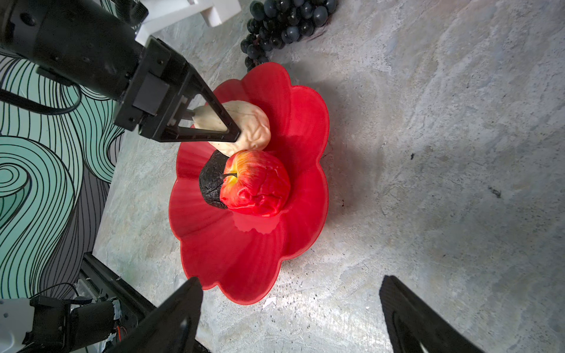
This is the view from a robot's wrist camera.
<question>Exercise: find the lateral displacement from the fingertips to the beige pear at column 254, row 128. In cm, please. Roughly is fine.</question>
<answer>Maybe 4 centimeters left.</answer>
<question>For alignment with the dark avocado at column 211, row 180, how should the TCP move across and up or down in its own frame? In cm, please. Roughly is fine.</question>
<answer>The alignment correction needed for the dark avocado at column 211, row 180 in the gripper's own frame is 10 centimeters left and 3 centimeters down.</answer>
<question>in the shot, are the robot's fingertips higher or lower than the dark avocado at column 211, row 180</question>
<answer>In the shot, the robot's fingertips appear lower than the dark avocado at column 211, row 180.</answer>
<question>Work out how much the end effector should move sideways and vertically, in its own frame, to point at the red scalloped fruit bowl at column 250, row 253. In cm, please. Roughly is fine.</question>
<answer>Move the gripper 4 centimeters left and 9 centimeters down.</answer>
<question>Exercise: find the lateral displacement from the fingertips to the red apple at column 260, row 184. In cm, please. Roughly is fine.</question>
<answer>Maybe 3 centimeters left.</answer>
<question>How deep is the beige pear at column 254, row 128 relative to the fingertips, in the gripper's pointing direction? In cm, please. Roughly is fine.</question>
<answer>15 centimeters from the fingertips.</answer>
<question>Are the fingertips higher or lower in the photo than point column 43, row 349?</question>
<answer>The fingertips are higher in the photo.</answer>
